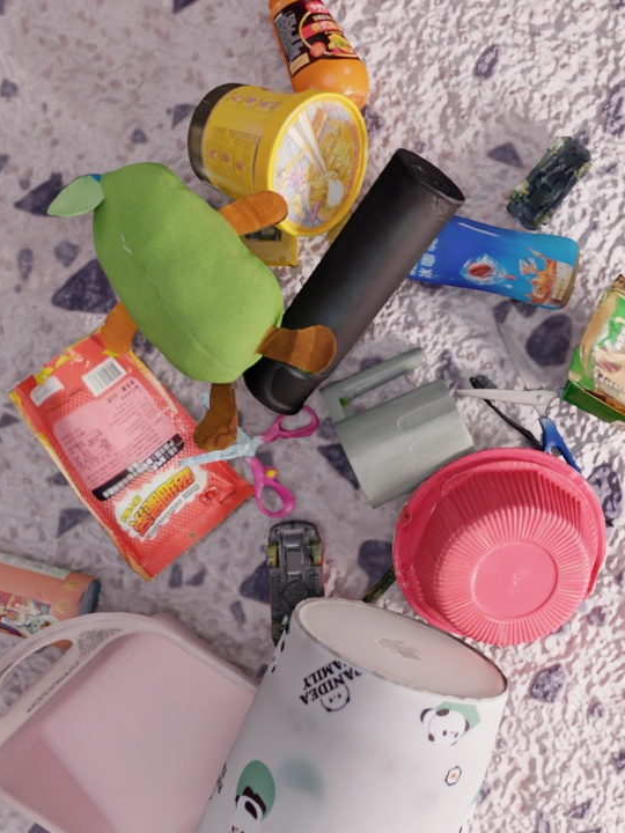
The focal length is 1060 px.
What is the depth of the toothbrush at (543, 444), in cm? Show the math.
Edge pixels: (470, 377), (613, 519)
True span parallel to the image plane ≈ 18.3 cm
Span in pixels = √((613 - 470)² + (519 - 377)²) = 202 px
Depth = focal length · true span / span in pixels = 1060 · 18.3 / 202 = 96.0 cm
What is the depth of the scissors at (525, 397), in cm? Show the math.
Edge pixels: (463, 390), (580, 473)
True span parallel to the image plane ≈ 12.9 cm
Span in pixels = √((580 - 463)² + (473 - 390)²) = 143 px
Depth = focal length · true span / span in pixels = 1060 · 12.9 / 143 = 95.6 cm
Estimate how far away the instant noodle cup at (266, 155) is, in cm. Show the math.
Edge pixels: (189, 159), (367, 159)
True span parallel to the image plane ≈ 15.0 cm
Span in pixels = 367 - 189 = 178 px
Depth = focal length · true span / span in pixels = 1060 · 15.0 / 178 = 89.3 cm
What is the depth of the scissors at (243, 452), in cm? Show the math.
Edge pixels: (181, 464), (319, 421)
True span parallel to the image plane ≈ 12.9 cm
Span in pixels = √((319 - 181)² + (464 - 421)²) = 145 px
Depth = focal length · true span / span in pixels = 1060 · 12.9 / 145 = 94.3 cm
